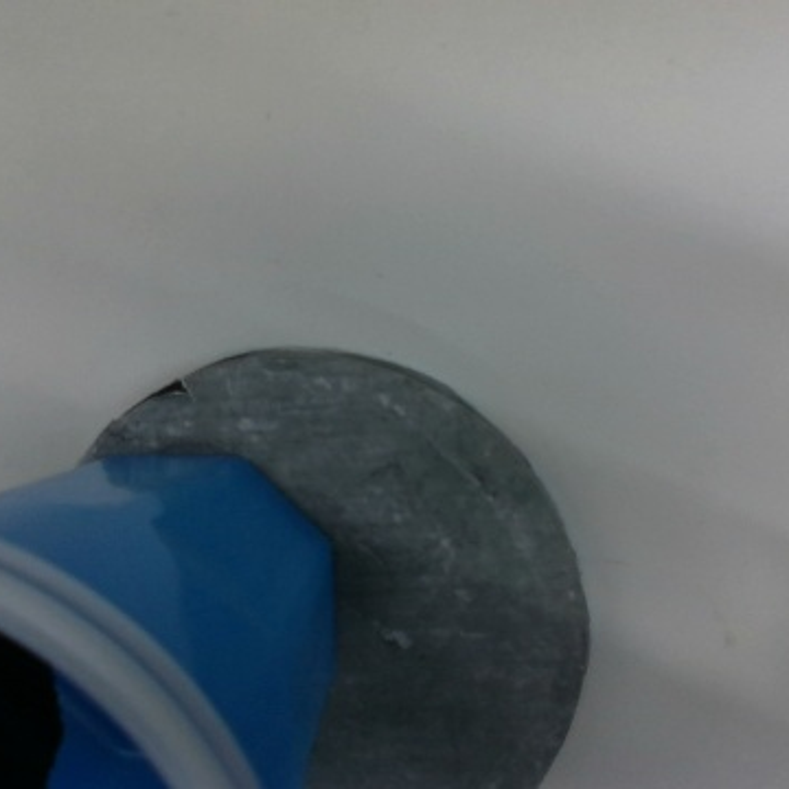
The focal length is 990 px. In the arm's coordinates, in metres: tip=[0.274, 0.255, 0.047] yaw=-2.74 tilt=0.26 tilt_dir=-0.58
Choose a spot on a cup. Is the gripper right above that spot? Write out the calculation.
Cup: at (141, 592)
Spot straight below the gripper: (502, 564)
Error right in the image: about -0.043 m
Error up in the image: about 0.006 m, ignoring height (the point only appears below the landing spot because of the viewpoint)
Image right, in the arm's axes = (cos(yaw), sin(yaw)) = (cos(-2.74), sin(-2.74)) = (-0.920, -0.391)
Image up, in the arm's axes = (-sin(yaw), cos(yaw)) = (0.391, -0.920)
Move = error right * image right + error up * image up = -0.043 * (-0.920, -0.391) + 0.006 * (0.391, -0.920) = (0.042, 0.011) m
New position = tip + move = (0.274, 0.255) + (0.042, 0.011) = (0.316, 0.266) m
Distance to move = sqrt(0.042^2 + 0.011^2) = 0.043 m
Lined up (within 0.02 m)? 0.043 >= 0.02, so no
